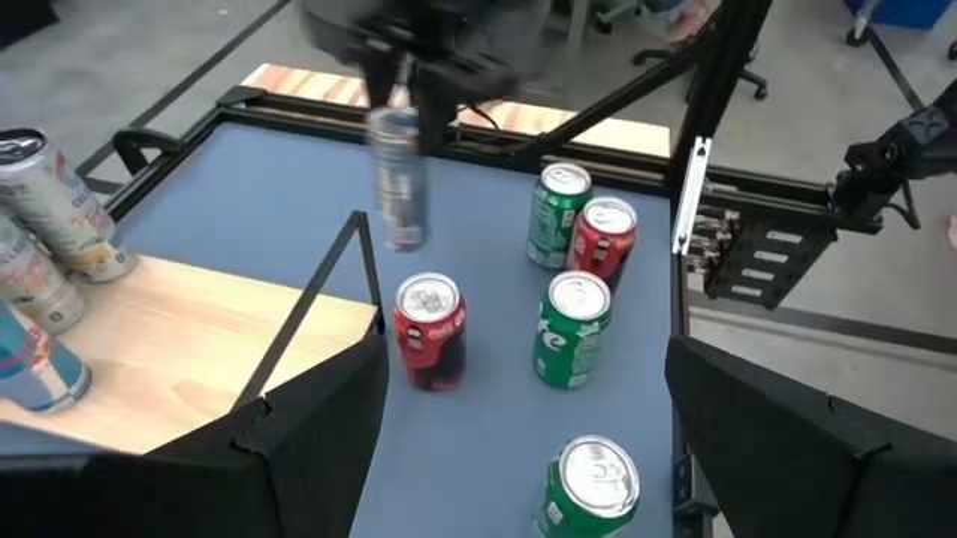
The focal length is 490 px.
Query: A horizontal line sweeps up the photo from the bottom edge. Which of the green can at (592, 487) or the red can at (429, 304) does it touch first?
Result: the green can
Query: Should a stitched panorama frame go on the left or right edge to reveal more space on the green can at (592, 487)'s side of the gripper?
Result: right
